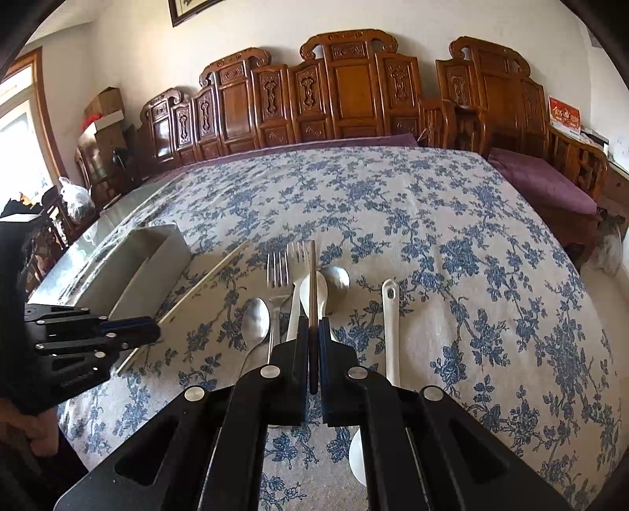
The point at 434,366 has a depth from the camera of 6.3 in.
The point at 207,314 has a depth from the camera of 9.4 in.
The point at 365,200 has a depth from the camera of 14.3 in.
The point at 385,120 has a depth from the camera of 40.7 in.
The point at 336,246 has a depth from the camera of 11.4 in.
